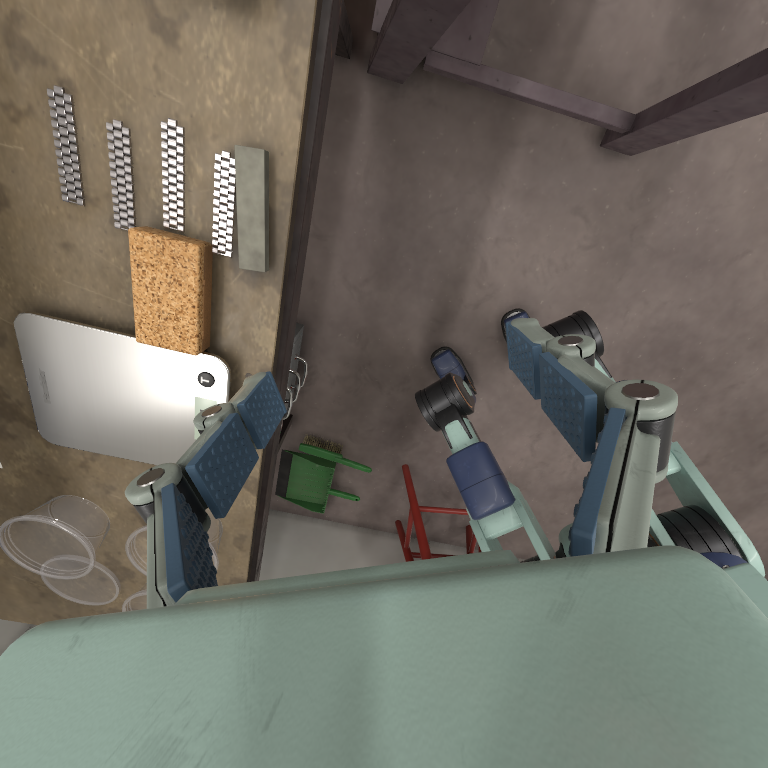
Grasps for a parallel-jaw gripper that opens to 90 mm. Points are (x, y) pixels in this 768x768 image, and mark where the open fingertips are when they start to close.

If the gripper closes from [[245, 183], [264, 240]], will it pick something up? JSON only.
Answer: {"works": false, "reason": "too_narrow"}

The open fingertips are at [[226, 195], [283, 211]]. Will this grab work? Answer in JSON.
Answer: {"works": true}

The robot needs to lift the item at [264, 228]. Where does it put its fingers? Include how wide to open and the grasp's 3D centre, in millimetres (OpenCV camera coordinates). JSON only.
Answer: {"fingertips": [[229, 208], [281, 216]], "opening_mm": 47, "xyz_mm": [-118, -156, 327]}

